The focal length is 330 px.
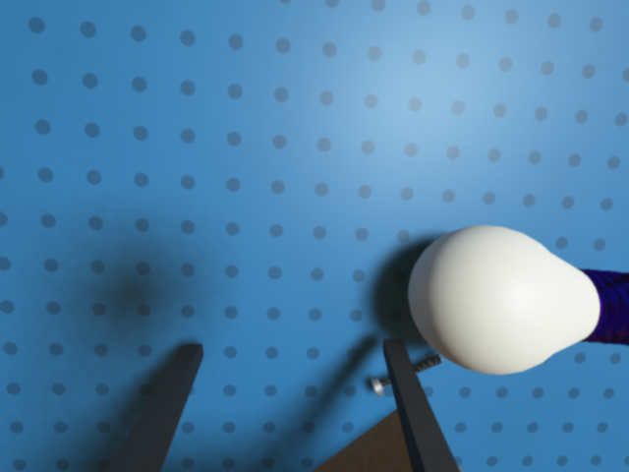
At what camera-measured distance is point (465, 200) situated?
0.440ft

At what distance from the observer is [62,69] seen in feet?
0.386

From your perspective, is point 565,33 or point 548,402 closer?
point 565,33

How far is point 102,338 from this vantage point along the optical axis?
0.434 feet

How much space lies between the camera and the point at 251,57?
0.121 m

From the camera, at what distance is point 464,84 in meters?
0.128

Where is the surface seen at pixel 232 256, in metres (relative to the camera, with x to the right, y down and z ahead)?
(-0.032, 0.008, 0.131)

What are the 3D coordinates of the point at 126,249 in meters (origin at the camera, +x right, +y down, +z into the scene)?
(-0.073, 0.005, 0.128)

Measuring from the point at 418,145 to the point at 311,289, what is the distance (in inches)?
2.81

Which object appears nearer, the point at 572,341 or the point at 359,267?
the point at 572,341

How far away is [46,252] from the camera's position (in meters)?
0.126

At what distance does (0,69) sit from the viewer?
0.381 feet

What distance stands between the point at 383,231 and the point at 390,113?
0.046m

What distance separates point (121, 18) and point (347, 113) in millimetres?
86

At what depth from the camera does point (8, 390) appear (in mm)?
133

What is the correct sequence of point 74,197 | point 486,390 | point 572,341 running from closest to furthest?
point 572,341, point 74,197, point 486,390

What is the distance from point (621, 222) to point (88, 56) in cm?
21.9
